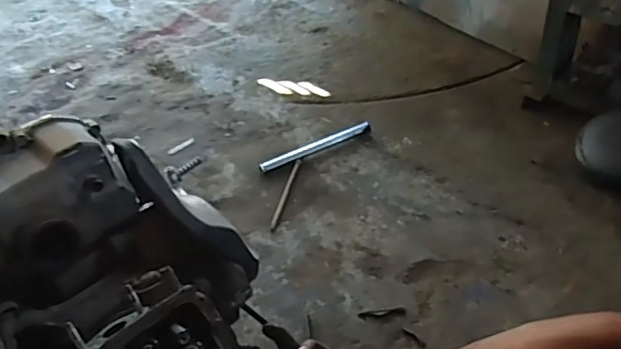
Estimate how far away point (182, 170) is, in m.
0.873
